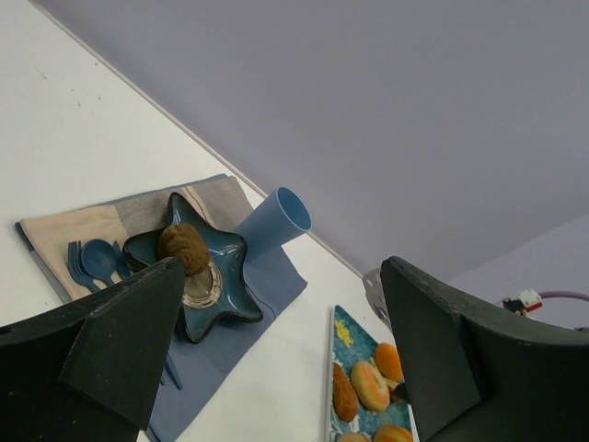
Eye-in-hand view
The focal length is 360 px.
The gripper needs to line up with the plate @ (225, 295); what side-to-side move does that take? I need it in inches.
Left 3.8 inches.

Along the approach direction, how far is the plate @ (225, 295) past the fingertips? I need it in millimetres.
169 millimetres.

